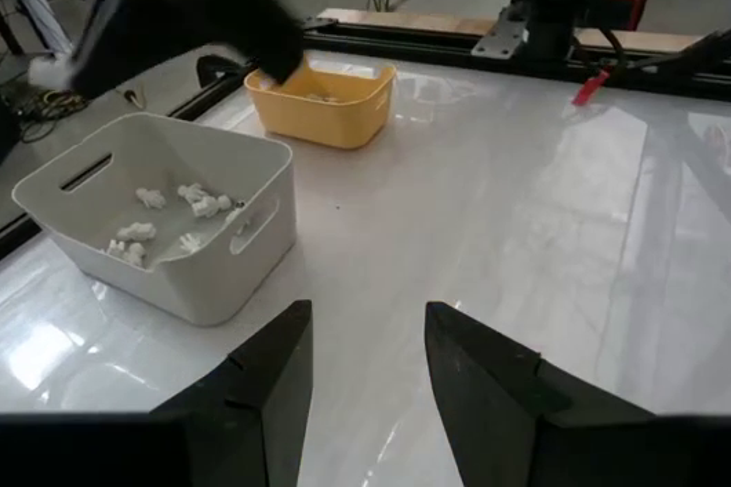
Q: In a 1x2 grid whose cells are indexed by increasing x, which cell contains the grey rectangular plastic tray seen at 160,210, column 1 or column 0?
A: Column 0.
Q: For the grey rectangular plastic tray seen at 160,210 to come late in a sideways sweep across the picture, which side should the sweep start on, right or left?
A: Right.
